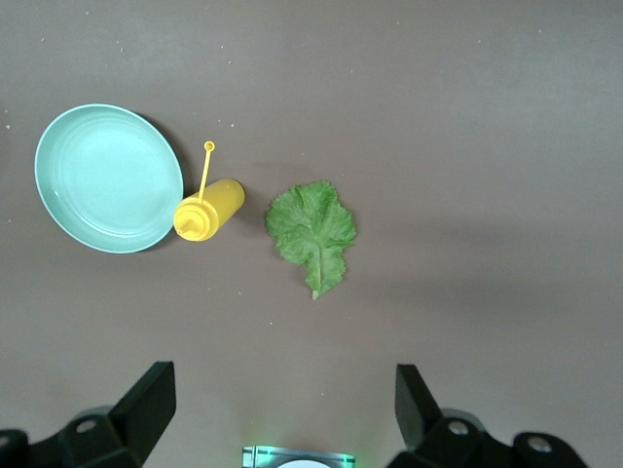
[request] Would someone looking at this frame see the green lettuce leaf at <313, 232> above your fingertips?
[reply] Yes.
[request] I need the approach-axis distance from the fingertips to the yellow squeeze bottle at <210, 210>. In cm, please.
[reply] Estimated 23.4 cm.
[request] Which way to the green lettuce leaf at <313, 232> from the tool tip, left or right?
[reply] I'd say right.
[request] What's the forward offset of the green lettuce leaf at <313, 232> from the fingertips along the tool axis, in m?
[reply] Estimated 0.366 m.
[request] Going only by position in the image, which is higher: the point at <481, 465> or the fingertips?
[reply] The fingertips are higher in the image.
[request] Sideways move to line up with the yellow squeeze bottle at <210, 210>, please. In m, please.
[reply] Roughly 0.094 m left.
